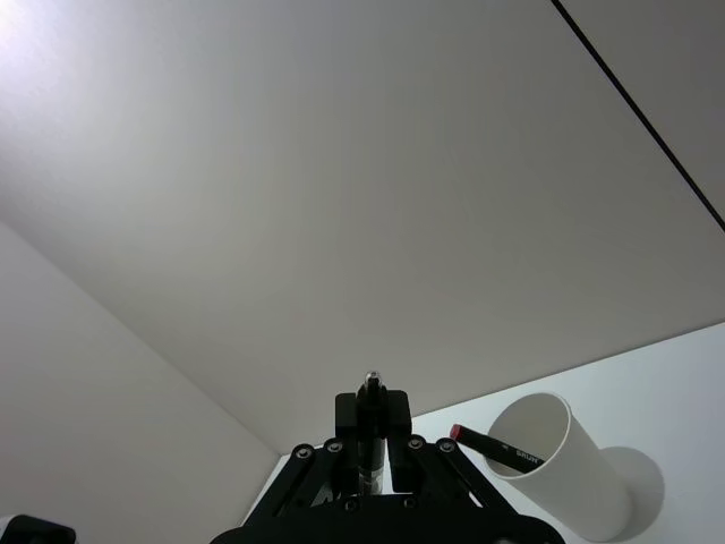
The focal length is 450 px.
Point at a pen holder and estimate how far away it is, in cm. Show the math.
Location: (574, 486)
Opposite edges: (527, 495), (596, 447)
Apparent size = sqrt((596 - 527)**2 + (495 - 447)**2) = 84 px
Actual size ~ 7.0 cm
Depth = focal length * actual size / apparent size = 450 * 7.0 / 84 = 37.5 cm
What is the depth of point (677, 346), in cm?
47.3
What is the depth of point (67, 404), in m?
0.809
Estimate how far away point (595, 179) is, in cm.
41.5
